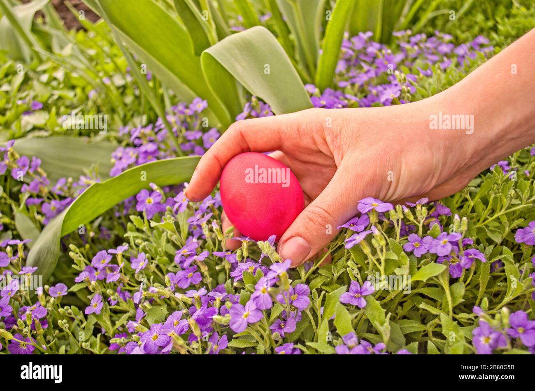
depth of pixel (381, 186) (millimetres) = 374
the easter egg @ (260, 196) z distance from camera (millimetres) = 376
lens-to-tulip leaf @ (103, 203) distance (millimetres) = 447
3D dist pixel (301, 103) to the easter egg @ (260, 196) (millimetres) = 109
